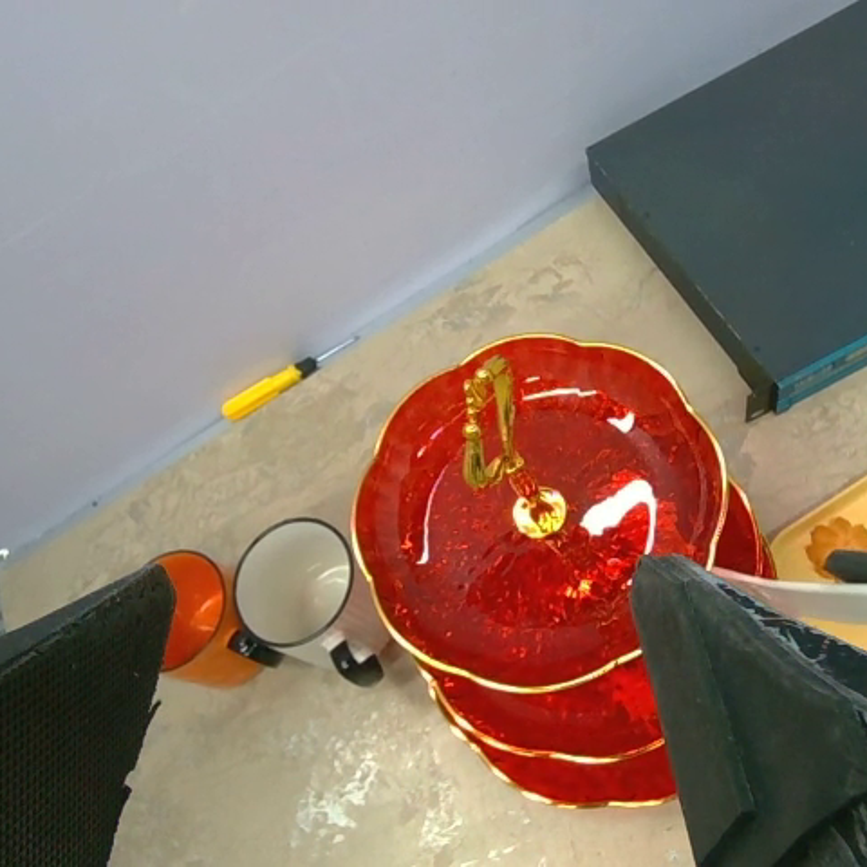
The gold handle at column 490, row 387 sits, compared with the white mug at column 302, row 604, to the right in the photo.
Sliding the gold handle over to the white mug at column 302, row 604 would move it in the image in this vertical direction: down.
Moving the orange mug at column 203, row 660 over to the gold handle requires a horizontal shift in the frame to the right.
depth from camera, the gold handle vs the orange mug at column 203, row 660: closer
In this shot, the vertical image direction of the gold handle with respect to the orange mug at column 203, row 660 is up.
